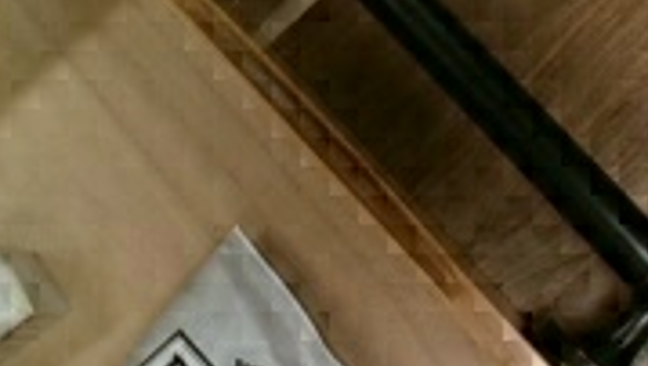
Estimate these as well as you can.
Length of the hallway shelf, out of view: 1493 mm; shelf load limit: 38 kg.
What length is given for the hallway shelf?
1493 mm
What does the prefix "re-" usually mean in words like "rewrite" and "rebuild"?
It usually means to do something again.
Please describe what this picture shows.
A blurry view of a light wooden surface with a pale printed sheet or packet on it, and a long black bar beyond its edge against darker brown wood.
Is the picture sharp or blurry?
It is blurry, with little fine detail visible.
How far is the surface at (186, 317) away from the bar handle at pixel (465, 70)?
143 mm
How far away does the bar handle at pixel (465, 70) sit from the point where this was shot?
385 mm
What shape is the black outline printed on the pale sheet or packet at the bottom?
A diamond
